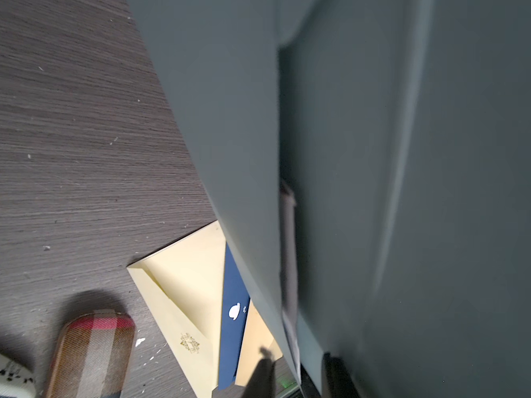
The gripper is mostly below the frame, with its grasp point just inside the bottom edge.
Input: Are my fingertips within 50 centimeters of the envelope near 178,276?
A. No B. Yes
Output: B.
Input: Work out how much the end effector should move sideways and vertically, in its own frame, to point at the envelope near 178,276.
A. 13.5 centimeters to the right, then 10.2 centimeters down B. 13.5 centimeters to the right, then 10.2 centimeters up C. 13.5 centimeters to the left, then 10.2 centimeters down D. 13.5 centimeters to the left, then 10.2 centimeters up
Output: C.
